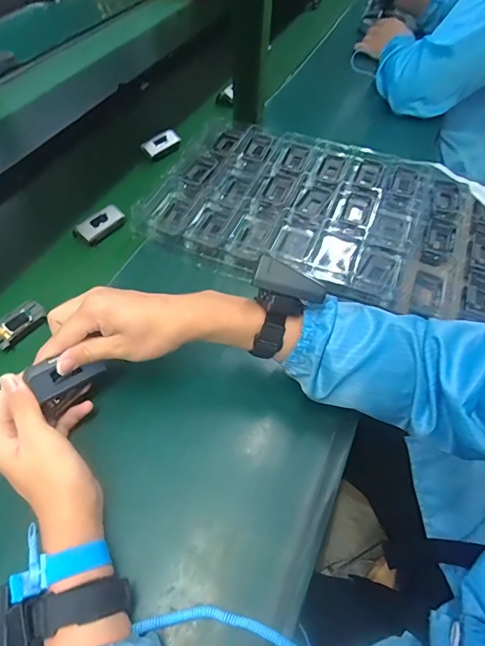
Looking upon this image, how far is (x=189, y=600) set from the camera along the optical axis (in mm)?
329

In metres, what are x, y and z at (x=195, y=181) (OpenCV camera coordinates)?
(-0.073, -0.215, 0.630)

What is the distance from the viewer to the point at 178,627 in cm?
31.9

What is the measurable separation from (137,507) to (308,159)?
58.3 centimetres

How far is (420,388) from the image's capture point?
0.391 metres

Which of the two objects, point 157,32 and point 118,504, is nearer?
point 118,504

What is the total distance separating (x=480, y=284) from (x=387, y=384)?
0.255 m

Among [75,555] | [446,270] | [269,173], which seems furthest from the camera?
[269,173]

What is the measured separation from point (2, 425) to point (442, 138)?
104.3 cm

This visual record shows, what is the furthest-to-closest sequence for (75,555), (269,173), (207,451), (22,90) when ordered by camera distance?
(22,90) > (269,173) > (207,451) > (75,555)

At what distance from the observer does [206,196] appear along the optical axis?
0.613 meters

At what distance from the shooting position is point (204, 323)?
0.385m

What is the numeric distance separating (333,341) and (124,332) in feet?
0.649

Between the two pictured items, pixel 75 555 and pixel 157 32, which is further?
pixel 157 32

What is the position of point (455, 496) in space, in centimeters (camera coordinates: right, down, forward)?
(27.4, 22.6, 54.4)

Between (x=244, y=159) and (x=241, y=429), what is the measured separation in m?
0.433

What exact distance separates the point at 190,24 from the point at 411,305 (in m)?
1.197

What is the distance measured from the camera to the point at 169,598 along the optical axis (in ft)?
1.097

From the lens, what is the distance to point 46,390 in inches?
14.66

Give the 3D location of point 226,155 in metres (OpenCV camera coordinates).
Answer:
(-0.028, -0.266, 0.662)

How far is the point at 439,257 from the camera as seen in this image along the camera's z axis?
0.574 metres

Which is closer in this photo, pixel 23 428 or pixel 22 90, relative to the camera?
pixel 23 428

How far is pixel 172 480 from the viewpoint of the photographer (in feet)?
1.408
